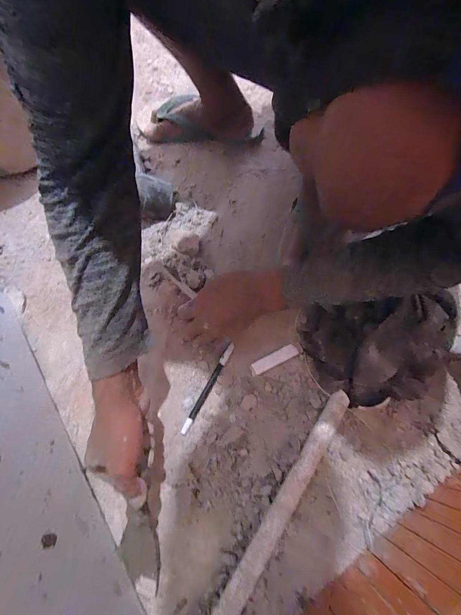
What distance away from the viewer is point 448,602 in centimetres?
24.6

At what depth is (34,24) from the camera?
0.183 metres

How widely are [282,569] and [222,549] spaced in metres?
0.078

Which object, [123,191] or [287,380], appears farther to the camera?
[287,380]

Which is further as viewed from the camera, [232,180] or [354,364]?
[232,180]

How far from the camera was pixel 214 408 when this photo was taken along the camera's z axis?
0.432 metres

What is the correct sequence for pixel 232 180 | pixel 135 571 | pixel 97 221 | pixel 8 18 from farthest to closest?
pixel 232 180 > pixel 135 571 > pixel 97 221 > pixel 8 18

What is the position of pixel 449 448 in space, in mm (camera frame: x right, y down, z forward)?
(296, 190, 396)

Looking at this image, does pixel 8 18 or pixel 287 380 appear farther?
pixel 287 380

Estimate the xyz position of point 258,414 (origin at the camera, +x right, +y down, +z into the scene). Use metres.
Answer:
(0.041, 0.156, 0.427)

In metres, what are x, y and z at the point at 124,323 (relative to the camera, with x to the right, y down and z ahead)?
(-0.111, 0.016, 0.307)

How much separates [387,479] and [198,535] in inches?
10.17

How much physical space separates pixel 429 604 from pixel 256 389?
26.6cm

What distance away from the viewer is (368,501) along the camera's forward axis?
0.383m

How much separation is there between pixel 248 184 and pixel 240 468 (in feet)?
1.683

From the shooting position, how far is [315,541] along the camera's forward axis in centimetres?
36.8

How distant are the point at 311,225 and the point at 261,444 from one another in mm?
352

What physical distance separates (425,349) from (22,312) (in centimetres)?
62.9

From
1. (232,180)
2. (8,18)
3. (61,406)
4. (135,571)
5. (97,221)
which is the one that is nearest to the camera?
(8,18)

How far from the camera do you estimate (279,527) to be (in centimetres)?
35.4

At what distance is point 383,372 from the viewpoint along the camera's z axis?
0.377 m

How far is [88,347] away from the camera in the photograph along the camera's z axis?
29.1cm

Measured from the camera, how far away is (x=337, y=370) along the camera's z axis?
0.407 m
